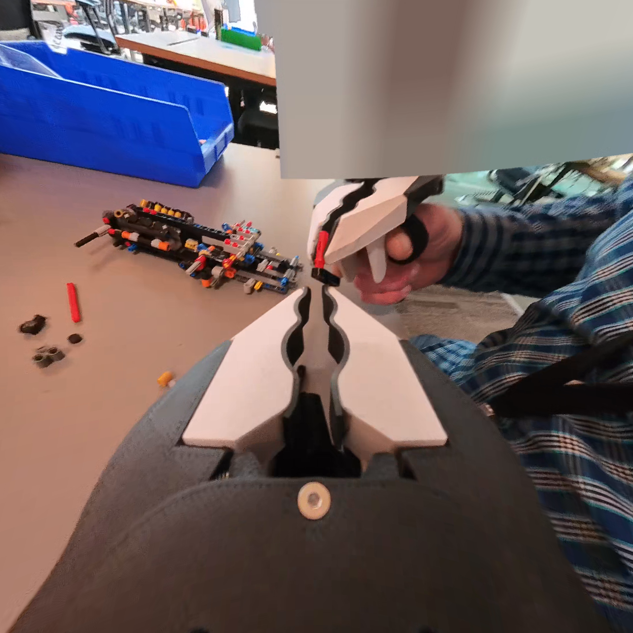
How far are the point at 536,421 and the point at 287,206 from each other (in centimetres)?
39.8

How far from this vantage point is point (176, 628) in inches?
1.43

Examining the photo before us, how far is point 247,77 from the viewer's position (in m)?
1.25

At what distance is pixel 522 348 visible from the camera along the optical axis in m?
0.19

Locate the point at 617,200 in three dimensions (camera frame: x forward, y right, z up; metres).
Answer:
(0.239, 0.270, 0.104)

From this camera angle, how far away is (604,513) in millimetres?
111

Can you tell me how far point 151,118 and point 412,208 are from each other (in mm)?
360

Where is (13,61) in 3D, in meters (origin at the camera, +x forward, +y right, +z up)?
(0.329, -0.375, 0.316)

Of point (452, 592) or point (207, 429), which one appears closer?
point (452, 592)

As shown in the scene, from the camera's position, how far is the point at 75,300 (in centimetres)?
22.2

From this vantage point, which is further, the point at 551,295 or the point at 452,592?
the point at 551,295

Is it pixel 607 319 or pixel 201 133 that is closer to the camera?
pixel 607 319

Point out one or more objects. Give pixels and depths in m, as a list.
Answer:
- red axle (320,247): 0.136 m
- blue bin (103,116): 0.327 m
- yellow-tipped pin (165,379): 0.188 m

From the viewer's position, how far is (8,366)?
179 millimetres

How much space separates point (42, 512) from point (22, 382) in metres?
0.09

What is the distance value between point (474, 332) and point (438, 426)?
165.9 cm

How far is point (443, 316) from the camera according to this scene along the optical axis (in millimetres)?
1525

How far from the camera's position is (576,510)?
12.5 cm
